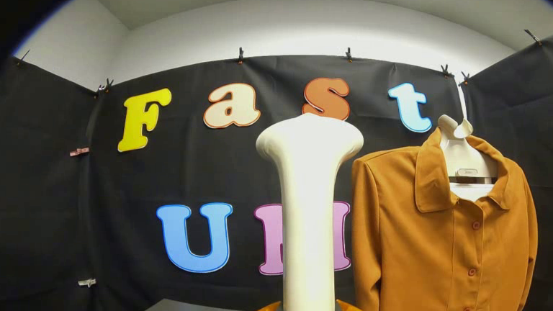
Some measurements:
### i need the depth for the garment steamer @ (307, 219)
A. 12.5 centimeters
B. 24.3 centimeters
A

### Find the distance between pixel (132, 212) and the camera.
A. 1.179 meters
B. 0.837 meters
B

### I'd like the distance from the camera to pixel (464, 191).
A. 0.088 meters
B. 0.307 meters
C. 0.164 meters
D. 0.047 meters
B

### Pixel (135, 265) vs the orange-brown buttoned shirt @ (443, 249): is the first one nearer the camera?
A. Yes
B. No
B

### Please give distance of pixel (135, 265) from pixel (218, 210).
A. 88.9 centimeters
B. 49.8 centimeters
B

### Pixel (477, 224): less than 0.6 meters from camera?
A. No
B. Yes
B

